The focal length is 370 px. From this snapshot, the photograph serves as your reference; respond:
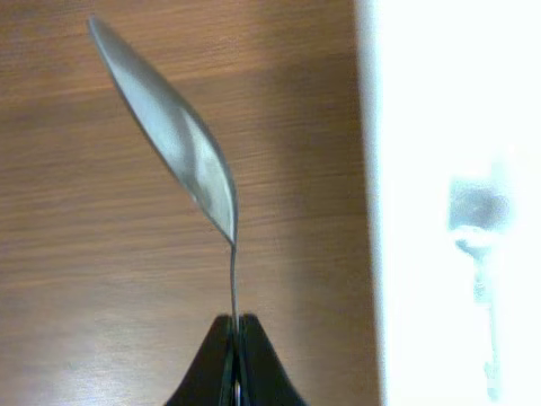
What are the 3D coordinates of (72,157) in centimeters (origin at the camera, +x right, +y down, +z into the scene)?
(-10.2, -2.4, 18.0)

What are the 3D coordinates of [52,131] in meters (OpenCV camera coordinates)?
(-0.112, -0.037, 0.178)

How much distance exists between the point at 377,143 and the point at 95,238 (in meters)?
0.155

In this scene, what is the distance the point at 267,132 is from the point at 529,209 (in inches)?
5.46

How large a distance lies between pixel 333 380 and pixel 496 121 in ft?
0.538

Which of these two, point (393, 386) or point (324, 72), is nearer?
point (324, 72)

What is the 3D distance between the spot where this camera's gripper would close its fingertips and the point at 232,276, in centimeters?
10.3

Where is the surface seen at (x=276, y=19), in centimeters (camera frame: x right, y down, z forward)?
(0.3, -8.8, 17.6)

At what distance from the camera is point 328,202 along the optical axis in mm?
193

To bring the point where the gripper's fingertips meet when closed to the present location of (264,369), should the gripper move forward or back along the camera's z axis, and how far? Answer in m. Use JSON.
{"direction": "back", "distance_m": 0.030}

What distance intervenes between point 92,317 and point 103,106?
0.117 m

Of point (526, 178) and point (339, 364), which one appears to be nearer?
point (526, 178)

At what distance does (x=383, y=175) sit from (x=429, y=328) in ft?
0.300

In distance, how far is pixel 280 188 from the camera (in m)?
0.191

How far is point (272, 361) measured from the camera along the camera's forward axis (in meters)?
0.068

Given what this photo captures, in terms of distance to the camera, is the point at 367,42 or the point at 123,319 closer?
the point at 367,42

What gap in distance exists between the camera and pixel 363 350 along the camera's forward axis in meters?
0.212

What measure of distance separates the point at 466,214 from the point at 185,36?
168 mm

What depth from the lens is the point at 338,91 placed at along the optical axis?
0.184 meters

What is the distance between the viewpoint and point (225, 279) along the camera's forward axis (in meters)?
0.197

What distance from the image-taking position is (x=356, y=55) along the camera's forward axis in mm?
180

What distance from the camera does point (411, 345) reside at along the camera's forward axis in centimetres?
21.2

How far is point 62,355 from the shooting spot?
0.666ft

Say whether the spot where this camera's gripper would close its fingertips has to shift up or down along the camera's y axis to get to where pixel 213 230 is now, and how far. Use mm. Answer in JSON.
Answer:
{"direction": "up", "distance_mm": 19}

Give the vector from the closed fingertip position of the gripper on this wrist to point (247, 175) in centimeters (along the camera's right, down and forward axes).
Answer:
(-0.3, -4.8, 9.4)
